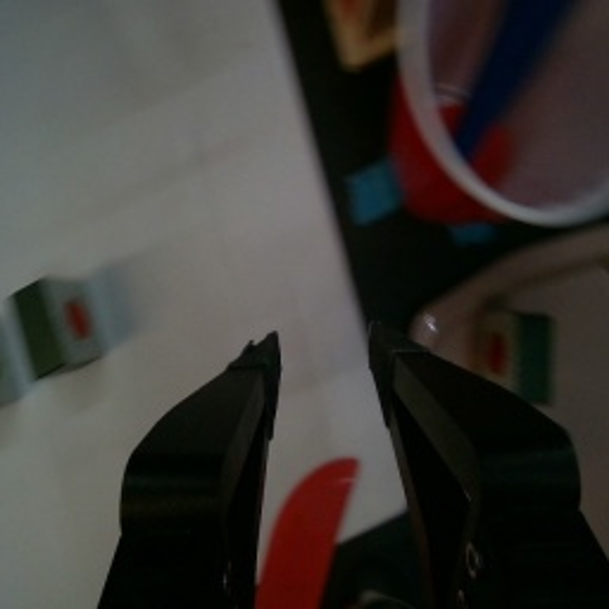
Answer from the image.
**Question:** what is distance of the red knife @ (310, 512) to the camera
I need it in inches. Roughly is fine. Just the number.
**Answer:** 9

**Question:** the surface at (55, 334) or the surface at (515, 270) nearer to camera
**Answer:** surface at (55, 334)

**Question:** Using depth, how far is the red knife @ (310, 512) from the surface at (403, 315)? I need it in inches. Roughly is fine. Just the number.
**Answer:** 4

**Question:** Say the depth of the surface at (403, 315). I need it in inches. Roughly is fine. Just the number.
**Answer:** 9

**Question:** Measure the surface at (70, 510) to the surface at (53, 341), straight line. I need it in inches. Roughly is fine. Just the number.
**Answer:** 3

